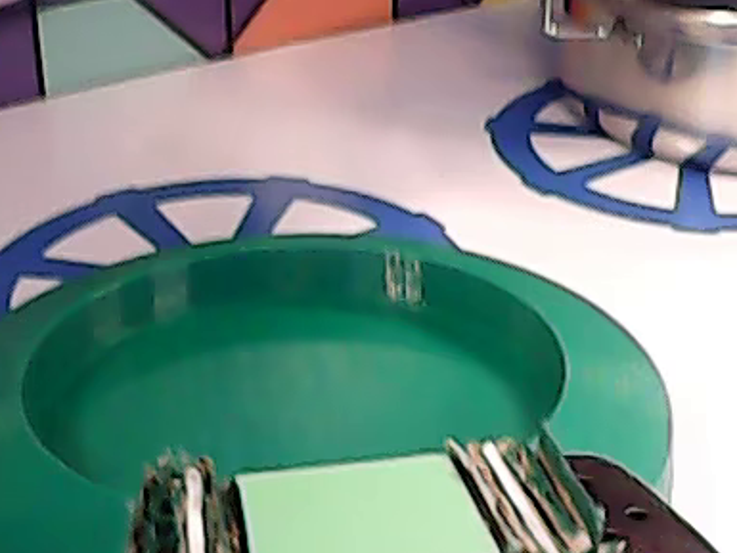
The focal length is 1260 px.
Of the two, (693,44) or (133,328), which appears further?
(693,44)

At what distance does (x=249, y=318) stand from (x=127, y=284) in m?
0.024

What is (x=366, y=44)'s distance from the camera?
38.2cm

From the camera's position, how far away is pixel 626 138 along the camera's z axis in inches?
12.01

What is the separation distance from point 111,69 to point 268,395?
0.572ft

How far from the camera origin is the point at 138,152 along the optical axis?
0.316 metres

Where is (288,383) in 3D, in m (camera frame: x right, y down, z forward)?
(-0.013, 0.018, 0.212)

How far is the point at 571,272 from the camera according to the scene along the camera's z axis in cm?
25.4

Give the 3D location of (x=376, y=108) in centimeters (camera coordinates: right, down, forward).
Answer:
(0.2, -4.5, 33.8)

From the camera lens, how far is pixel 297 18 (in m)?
0.377

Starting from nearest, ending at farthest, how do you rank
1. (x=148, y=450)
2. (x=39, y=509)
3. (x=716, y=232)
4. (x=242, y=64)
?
(x=39, y=509)
(x=148, y=450)
(x=716, y=232)
(x=242, y=64)

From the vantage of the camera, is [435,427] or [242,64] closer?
[435,427]

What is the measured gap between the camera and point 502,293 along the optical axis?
209 mm

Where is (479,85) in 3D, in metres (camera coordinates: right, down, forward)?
(0.031, -0.054, 0.351)

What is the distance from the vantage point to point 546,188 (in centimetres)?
29.2

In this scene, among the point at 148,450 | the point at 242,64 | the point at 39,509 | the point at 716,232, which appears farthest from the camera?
the point at 242,64

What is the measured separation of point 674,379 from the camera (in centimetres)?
21.9

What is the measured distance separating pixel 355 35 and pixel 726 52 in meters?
0.147

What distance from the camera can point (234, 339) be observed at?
221 millimetres

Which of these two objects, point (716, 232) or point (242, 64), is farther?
point (242, 64)

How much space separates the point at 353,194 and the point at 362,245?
0.213 ft

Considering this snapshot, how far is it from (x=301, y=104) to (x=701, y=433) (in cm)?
17.2

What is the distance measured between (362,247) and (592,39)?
4.04 inches
